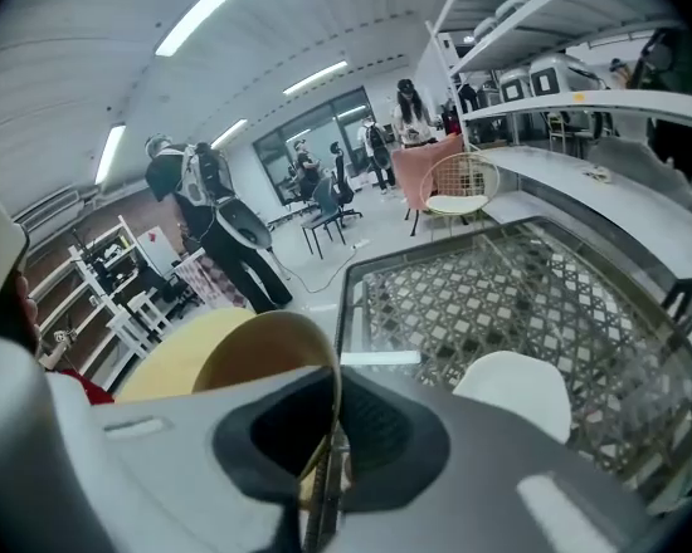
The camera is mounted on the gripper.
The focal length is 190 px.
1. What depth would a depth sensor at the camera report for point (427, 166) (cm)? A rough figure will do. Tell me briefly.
Depth: 134 cm.
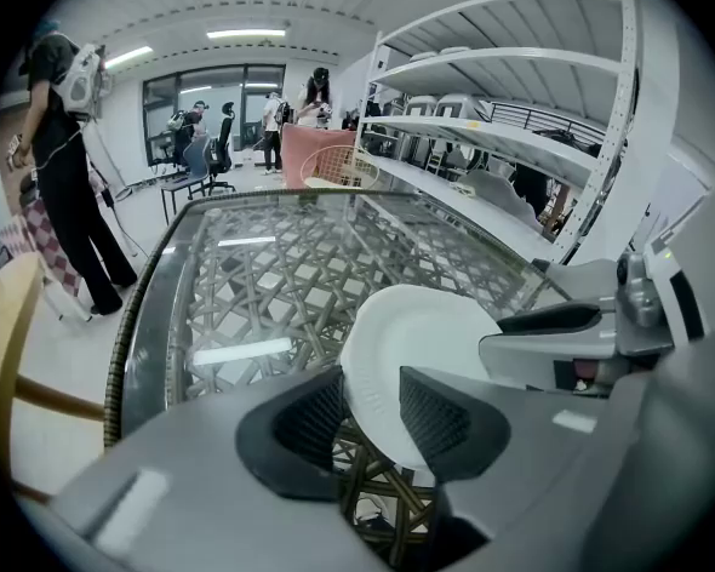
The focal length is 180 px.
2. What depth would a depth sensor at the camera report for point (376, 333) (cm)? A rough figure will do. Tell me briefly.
Depth: 13 cm.
